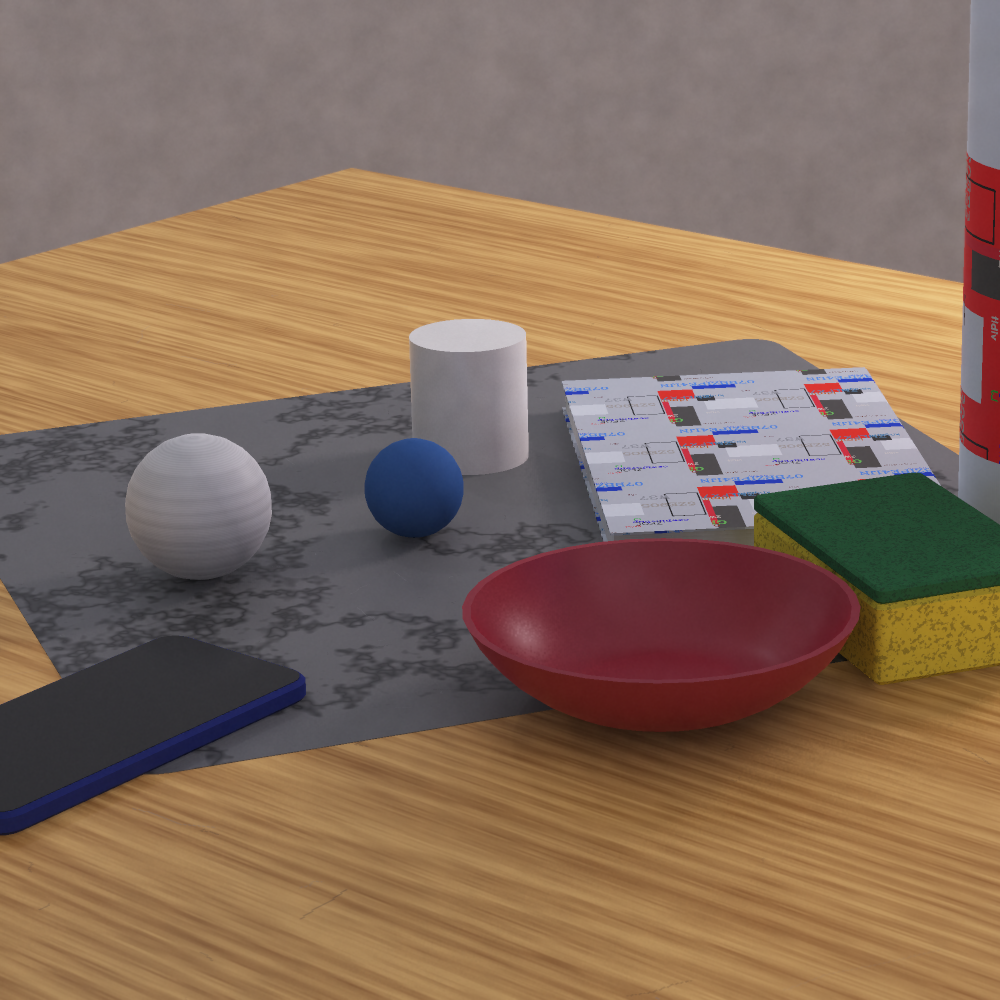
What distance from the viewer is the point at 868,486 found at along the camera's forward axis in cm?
120.7

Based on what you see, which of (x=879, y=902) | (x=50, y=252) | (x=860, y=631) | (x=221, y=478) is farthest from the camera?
(x=50, y=252)

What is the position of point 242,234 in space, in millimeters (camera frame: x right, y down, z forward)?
(-141, -146, 1741)

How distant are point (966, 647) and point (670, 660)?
0.105m

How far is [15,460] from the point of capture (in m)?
1.379

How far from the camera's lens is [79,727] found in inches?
42.50

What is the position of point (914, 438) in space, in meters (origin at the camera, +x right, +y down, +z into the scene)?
(0.180, -0.027, 1.378)

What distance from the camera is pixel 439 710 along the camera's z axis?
1.107 metres

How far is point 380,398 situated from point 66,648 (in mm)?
317

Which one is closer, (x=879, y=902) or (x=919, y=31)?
(x=879, y=902)

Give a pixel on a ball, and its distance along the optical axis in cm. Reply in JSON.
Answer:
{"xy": [414, 487], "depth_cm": 125.1}

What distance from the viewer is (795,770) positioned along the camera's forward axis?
1.053 meters

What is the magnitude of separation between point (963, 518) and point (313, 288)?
1.791ft

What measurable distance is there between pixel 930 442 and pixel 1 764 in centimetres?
48.9

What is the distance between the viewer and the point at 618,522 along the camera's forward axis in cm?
124.5

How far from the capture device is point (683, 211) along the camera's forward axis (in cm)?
436.8

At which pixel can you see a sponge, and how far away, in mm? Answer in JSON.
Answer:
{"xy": [898, 570], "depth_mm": 1121}

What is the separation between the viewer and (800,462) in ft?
4.294

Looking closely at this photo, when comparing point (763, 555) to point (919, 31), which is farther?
point (919, 31)
